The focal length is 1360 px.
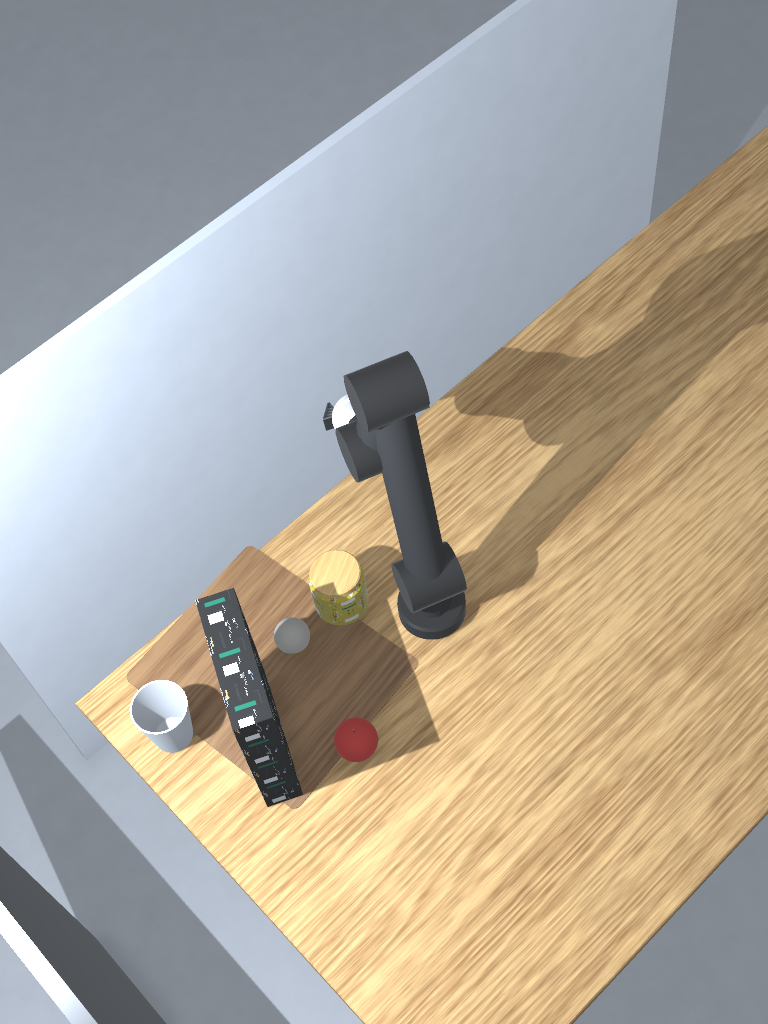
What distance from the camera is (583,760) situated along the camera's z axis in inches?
79.46

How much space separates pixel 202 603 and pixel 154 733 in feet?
0.797

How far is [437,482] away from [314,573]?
31.2 cm

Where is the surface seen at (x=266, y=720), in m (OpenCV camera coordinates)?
(-0.152, 0.271, 1.768)

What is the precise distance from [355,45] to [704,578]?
2556 mm

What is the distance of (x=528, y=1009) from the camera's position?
184.3cm

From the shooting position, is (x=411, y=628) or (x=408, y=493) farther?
(x=411, y=628)

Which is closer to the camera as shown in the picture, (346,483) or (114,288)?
(346,483)

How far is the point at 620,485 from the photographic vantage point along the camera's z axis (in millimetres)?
2258

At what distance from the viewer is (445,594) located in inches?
80.67

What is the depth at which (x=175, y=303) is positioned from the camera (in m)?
2.244

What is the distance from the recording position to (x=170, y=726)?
2.091 meters

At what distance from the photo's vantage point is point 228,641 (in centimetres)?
182.7

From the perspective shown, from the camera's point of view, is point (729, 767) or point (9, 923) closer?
point (9, 923)

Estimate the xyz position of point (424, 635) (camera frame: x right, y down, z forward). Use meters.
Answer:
(0.063, 0.193, 2.125)

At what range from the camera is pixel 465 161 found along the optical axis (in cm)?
259.9

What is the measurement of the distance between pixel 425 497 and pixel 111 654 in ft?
3.648

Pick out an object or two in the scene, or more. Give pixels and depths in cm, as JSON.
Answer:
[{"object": "ball", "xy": [291, 635], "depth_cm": 210.0}, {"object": "jar", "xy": [338, 587], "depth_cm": 207.9}]
